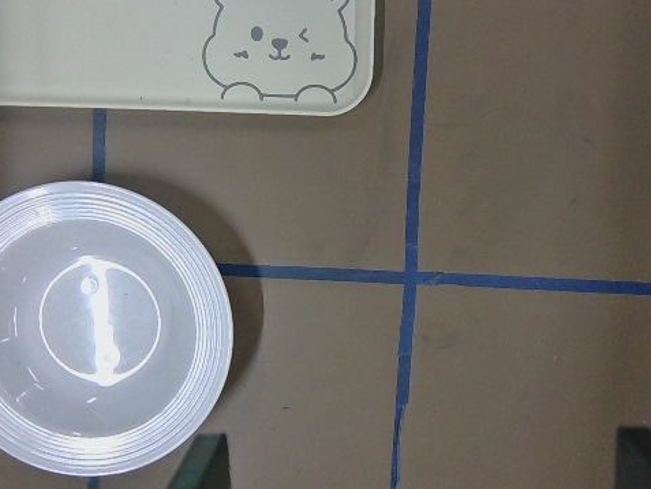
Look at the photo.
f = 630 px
Q: Camera-to-spot at [336, 174] range? A rough figure will do.
A: About 49 cm.
Q: Tell me the distance between the spot at [111, 283] and the spot at [171, 260]. A rough figure will do.
A: About 6 cm.
Q: What's the camera's distance to the spot at [530, 236]? A rough figure will do.
A: About 48 cm.
Q: From the camera, how far is the spot at [111, 283]? A rough figure will do.
A: About 51 cm.
Q: what depth is the spot at [171, 260] at
A rough figure will do.
A: About 48 cm.
